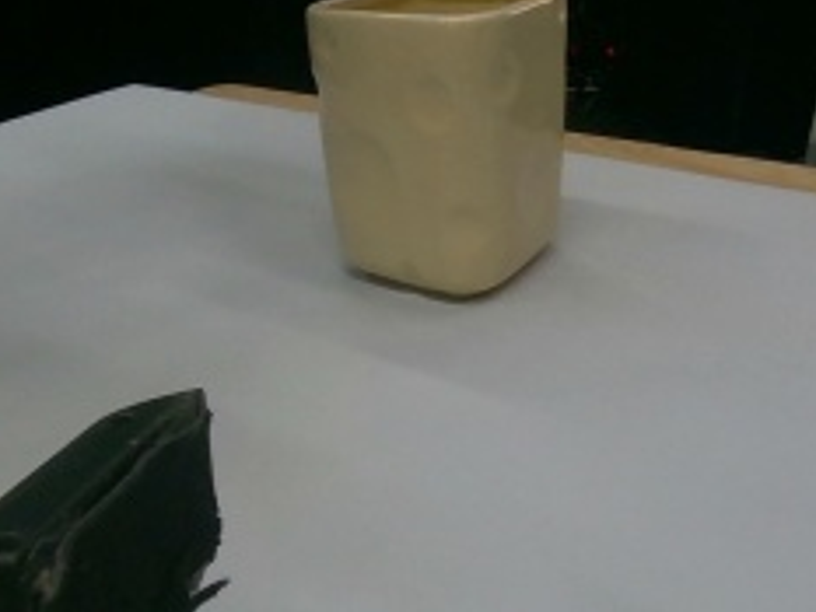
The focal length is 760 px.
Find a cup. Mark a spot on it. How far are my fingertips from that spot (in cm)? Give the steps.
Where the fingertips would meet: at (517, 435), depth ≈ 11.2 cm
Cup: at (446, 134), depth ≈ 27.4 cm
Ahead = object depth − fingertip depth = 27.4 − 11.2 = 16.2 cm
Right of the fingertips ≈ -1.3 cm
Down from the fingertips ≈ -9.9 cm
Distance = √(ahead² + right² + down²) = √(16.2² + (-1.3)² + (-9.9)²) = 19.0 cm
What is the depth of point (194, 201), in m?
0.432
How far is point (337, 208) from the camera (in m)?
0.321
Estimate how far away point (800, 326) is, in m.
0.292
